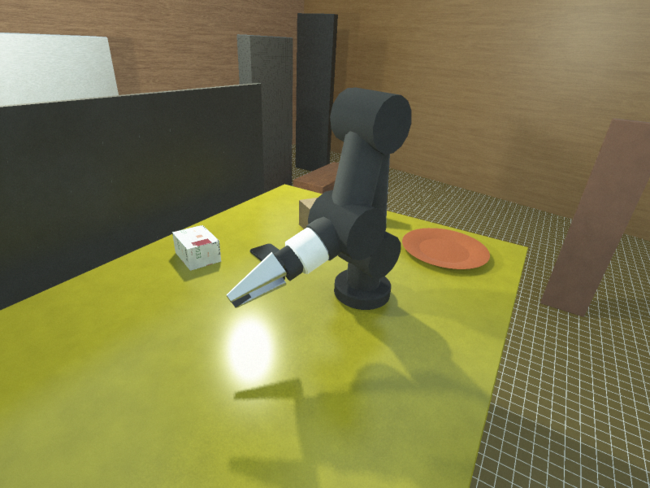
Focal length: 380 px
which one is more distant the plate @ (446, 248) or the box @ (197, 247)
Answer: plate
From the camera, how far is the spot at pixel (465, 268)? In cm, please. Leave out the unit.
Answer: 104.5
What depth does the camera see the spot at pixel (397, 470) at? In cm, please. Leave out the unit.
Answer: 55.6
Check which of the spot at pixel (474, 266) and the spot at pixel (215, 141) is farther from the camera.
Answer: spot at pixel (215, 141)
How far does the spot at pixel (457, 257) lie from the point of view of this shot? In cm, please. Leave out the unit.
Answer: 112.5
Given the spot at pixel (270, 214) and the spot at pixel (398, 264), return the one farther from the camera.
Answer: spot at pixel (270, 214)
